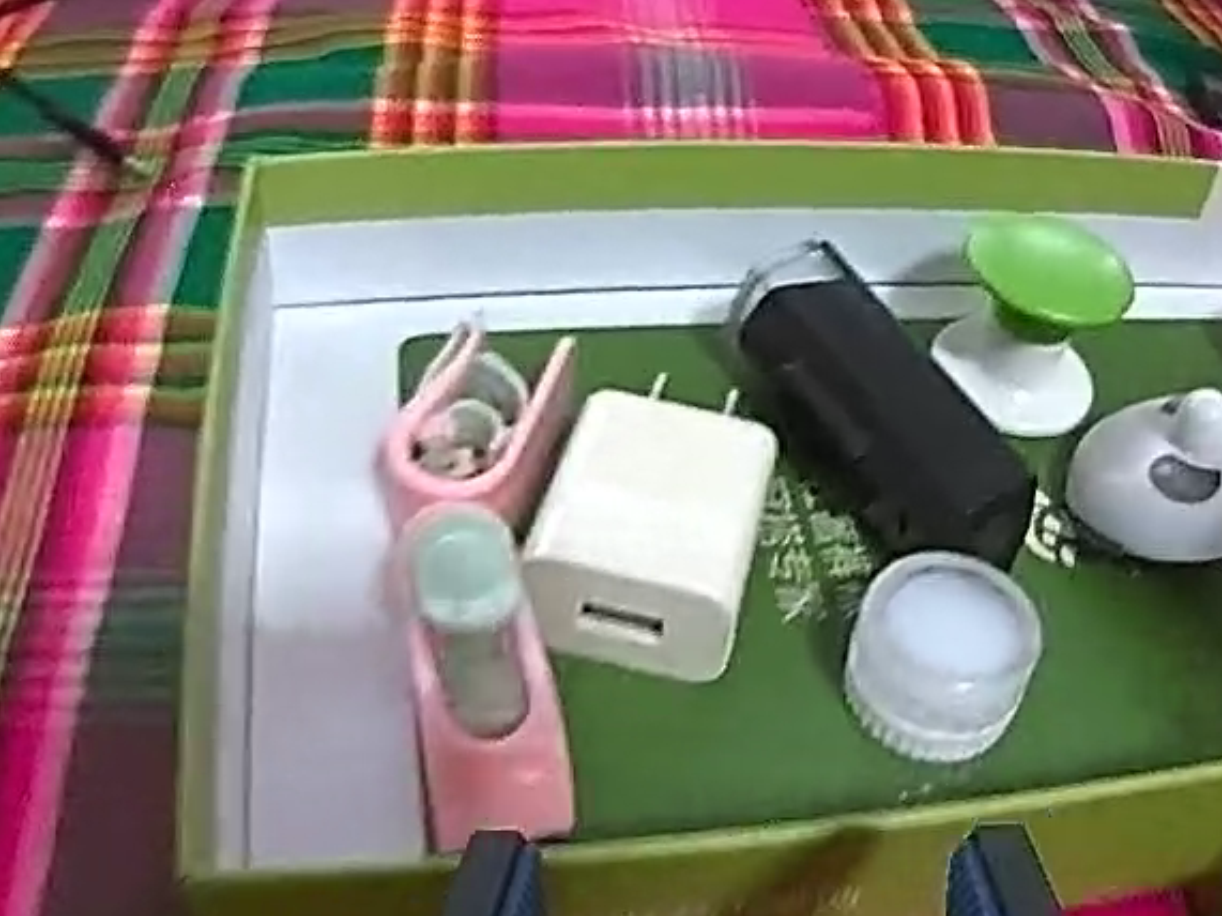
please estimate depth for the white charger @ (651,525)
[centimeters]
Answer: around 19.3 centimeters
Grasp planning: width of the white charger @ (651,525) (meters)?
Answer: around 0.033 meters
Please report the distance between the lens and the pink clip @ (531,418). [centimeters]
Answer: around 20.8 centimeters
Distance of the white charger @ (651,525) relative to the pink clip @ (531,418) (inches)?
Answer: around 1.2 inches
